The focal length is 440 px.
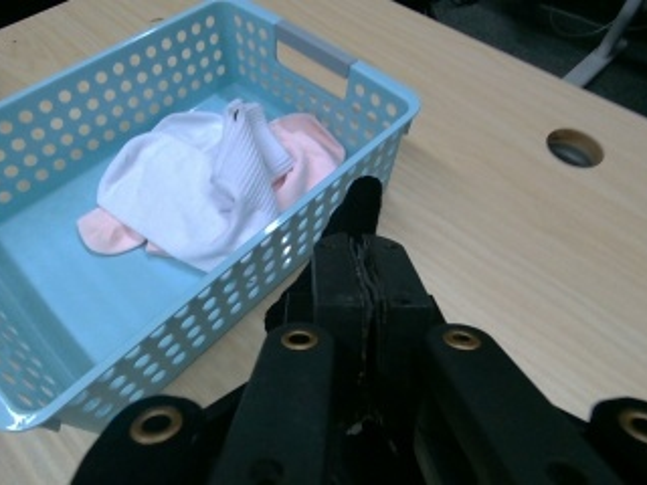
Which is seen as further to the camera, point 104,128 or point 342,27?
point 342,27

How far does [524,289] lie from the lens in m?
0.315

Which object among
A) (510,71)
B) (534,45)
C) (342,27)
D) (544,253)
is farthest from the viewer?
(534,45)

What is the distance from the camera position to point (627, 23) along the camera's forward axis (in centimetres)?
136.8

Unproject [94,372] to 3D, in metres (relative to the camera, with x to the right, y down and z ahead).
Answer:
(-0.101, 0.058, 0.192)

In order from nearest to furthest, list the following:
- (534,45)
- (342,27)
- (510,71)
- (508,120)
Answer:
(508,120) → (510,71) → (342,27) → (534,45)

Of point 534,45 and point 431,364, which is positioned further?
point 534,45

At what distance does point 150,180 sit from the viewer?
0.338 m

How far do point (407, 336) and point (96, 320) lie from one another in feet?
0.905

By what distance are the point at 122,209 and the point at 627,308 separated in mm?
372

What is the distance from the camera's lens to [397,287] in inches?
3.30

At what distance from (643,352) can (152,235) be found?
1.138ft

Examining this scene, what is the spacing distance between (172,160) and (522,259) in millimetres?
280

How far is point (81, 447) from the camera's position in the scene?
253mm

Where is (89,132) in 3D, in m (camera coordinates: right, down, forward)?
(-0.185, -0.087, 0.344)

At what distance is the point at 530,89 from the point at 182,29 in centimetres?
33.1

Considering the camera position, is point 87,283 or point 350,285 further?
point 87,283

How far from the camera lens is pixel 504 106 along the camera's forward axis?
1.385ft

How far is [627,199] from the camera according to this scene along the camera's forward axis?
1.192 feet

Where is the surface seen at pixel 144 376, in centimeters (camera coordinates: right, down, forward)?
(-9.6, 7.2, 23.3)

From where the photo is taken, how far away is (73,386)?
18.7 cm

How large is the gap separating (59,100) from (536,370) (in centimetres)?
37.8

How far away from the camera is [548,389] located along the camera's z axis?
0.278 metres
